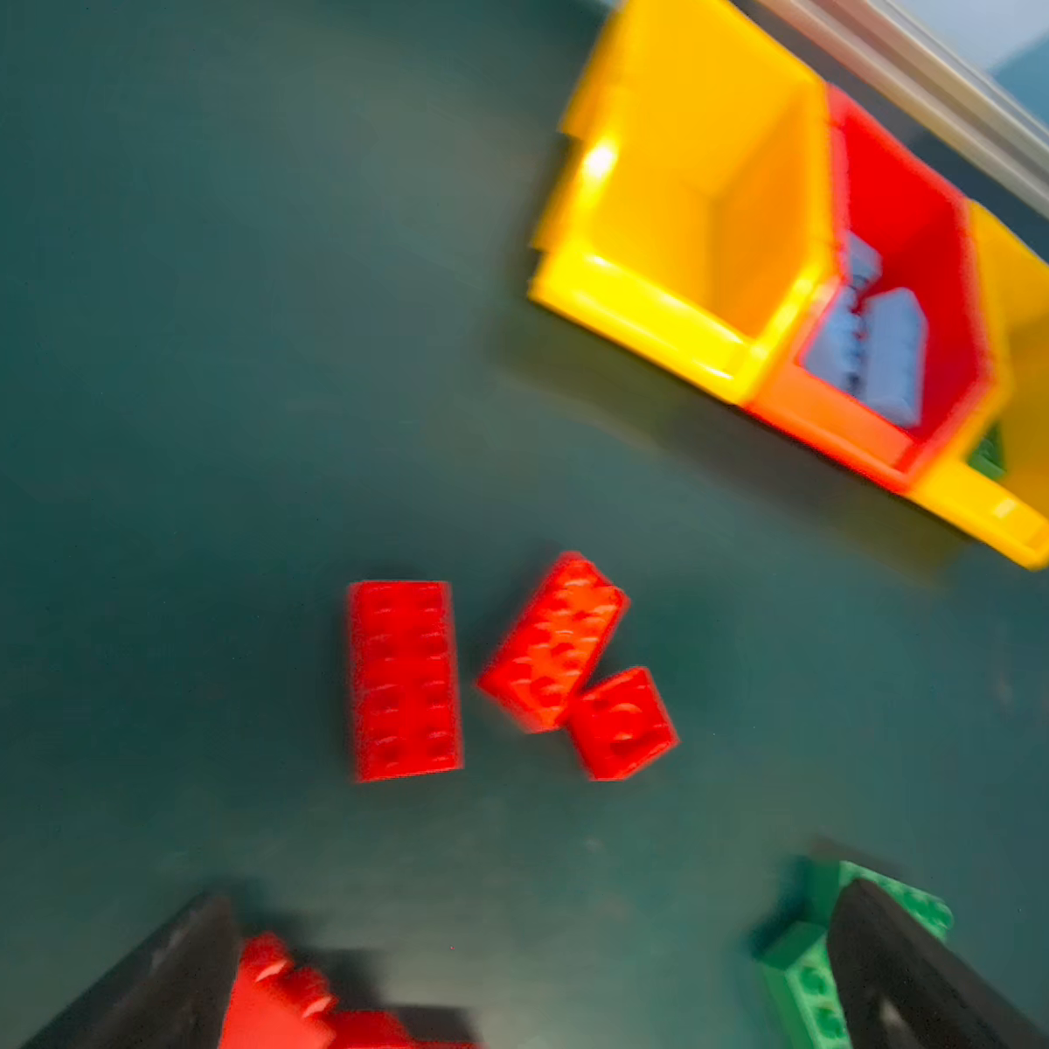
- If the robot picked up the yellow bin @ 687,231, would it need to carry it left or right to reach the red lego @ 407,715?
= left
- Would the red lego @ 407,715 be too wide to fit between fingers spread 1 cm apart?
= Yep
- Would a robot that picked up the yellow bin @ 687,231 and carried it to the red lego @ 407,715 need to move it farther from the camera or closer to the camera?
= closer
